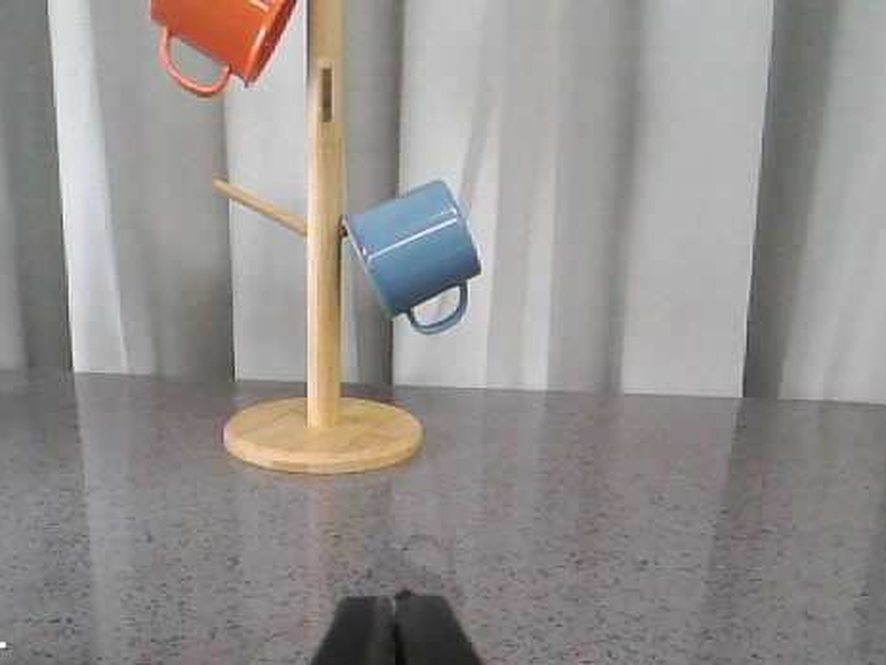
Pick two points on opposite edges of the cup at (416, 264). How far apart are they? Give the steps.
Real size ≈ 6.7 cm
Opposite edges: (371, 283), (472, 242)
Size in the image = √((472 - 371)² + (283 - 242)²) = 109 px
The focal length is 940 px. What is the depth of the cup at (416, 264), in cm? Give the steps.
Distance = focal length · real size / size in the image = 940 · 6.7 / 109 = 57.8 cm
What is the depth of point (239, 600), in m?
0.420
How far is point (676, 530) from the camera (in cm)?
50.4
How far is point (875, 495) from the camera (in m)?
0.555
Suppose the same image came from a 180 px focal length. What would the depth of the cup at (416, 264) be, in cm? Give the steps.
Distance = focal length · real size / size in the image = 180 · 6.7 / 109 = 11.1 cm
